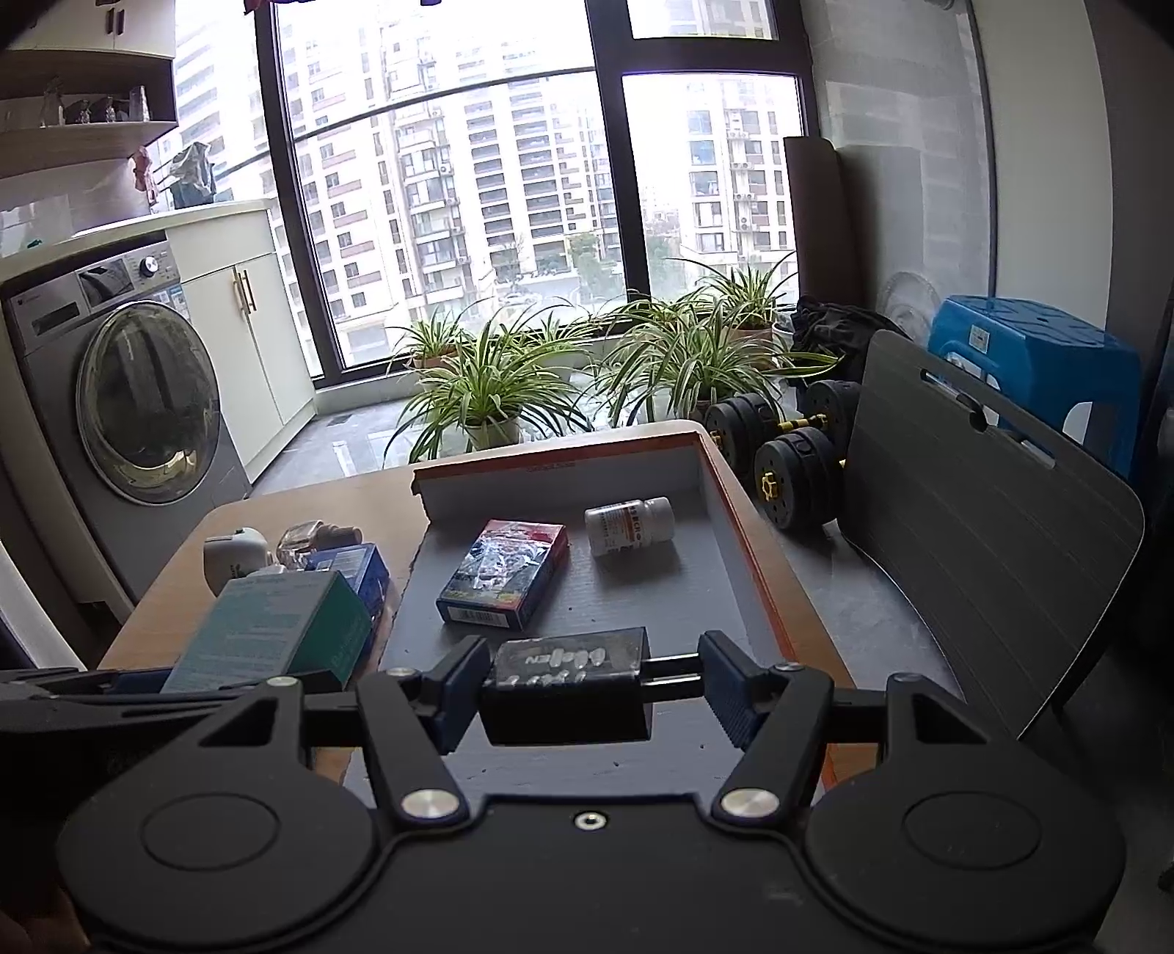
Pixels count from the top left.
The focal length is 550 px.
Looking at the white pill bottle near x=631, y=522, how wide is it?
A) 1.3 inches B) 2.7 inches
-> A) 1.3 inches
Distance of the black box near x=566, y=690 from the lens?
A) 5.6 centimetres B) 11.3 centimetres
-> B) 11.3 centimetres
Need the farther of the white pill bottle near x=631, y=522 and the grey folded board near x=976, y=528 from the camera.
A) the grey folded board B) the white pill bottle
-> A) the grey folded board
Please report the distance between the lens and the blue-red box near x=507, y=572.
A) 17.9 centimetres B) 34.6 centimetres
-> B) 34.6 centimetres
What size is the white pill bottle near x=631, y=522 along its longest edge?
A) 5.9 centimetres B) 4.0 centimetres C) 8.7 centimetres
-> A) 5.9 centimetres
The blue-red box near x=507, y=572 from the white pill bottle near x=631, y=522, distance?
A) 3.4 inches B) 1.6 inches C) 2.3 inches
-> A) 3.4 inches
